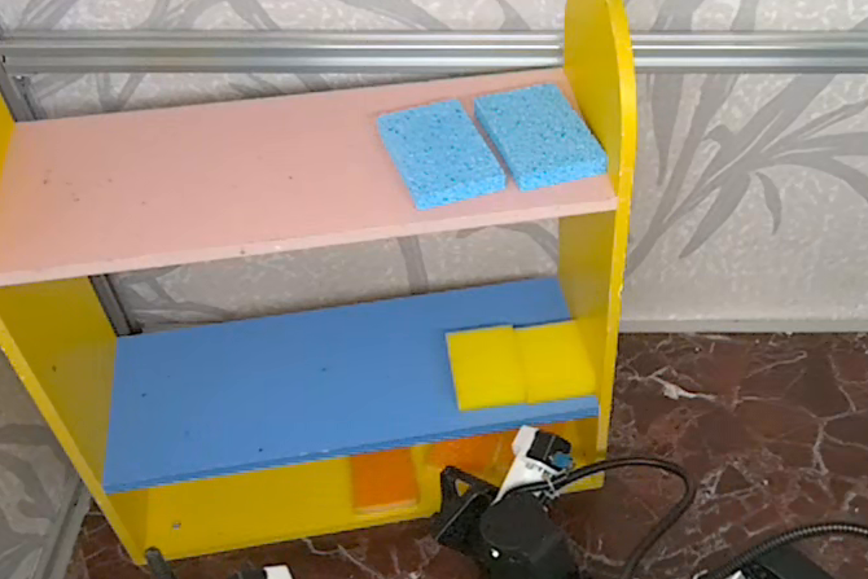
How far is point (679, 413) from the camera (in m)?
1.153
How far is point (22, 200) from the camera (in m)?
0.764
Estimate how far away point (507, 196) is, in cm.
76.7
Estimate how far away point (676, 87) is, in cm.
102.6
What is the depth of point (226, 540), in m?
1.054
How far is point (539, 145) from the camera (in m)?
0.785
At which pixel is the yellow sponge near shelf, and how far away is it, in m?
(559, 364), 0.974 m
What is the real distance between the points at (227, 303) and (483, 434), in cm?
47.6
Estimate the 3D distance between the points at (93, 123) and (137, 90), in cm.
20.8
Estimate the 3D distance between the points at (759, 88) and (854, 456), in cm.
43.1
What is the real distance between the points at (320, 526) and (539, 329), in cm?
31.9
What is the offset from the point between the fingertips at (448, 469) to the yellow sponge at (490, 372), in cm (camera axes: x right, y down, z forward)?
4.4, -10.0, -2.7
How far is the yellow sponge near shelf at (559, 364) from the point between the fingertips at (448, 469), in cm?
15.9
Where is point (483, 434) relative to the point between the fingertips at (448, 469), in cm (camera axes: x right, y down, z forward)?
3.8, -3.7, -2.7
